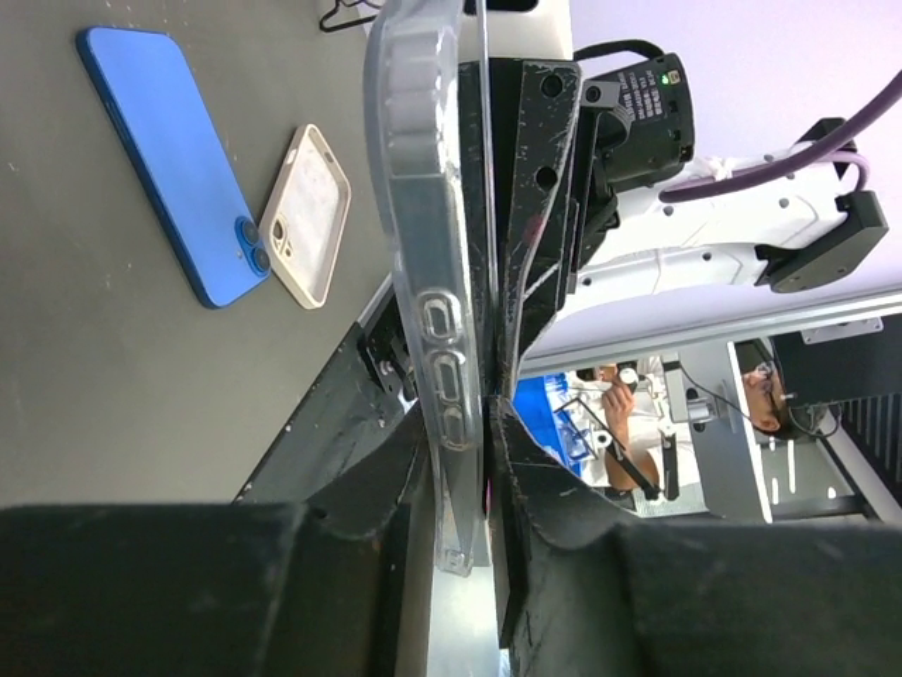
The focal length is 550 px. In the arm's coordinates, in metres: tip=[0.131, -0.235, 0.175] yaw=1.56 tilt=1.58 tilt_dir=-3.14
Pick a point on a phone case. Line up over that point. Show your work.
Phone case: pixel (302, 224)
Going straight down, the gripper lands at: (23, 498)
Gap right in the picture: about 0.080 m
Gap up in the picture: about 0.256 m
Picture right, in the arm's axes = (cos(yaw), sin(yaw)) = (cos(1.56), sin(1.56)) = (0.011, 1.000)
Picture up, in the arm's axes = (-sin(yaw), cos(yaw)) = (-1.000, 0.011)
Move = gap right * picture right + gap up * picture up = 0.080 * (0.011, 1.000) + 0.256 * (-1.000, 0.011) = (-0.255, 0.083) m
New position = tip + move = (0.131, -0.235) + (-0.255, 0.083) = (-0.124, -0.152) m
Distance to move = sqrt((-0.255)^2 + 0.083^2) = 0.268 m
Lined up to begin with (within 0.02 m)? 0.268 >= 0.02, so no
